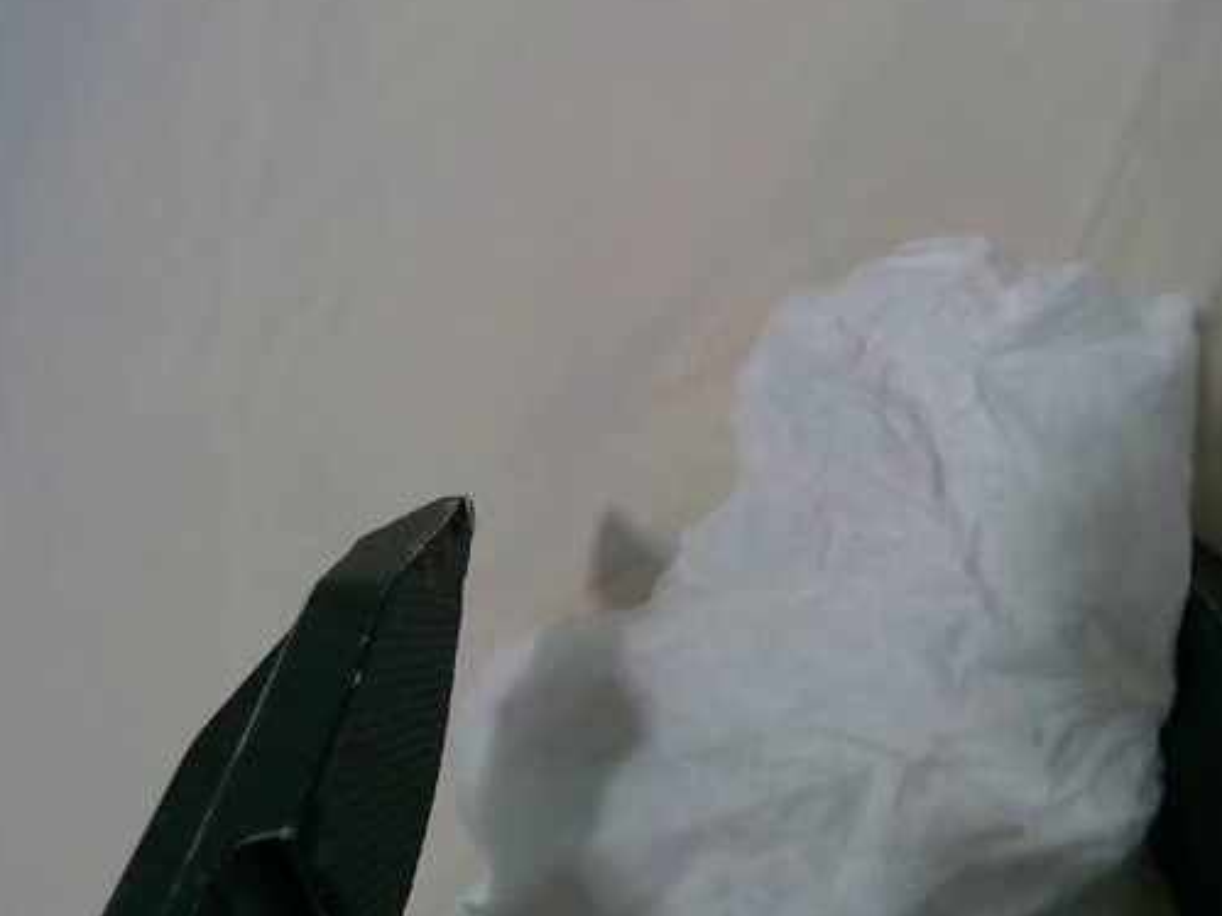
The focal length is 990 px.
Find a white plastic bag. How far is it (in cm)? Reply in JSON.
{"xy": [802, 780], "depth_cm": 7.9}
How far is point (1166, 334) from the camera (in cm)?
7.7
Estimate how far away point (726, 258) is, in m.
0.125
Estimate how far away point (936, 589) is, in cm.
7.8
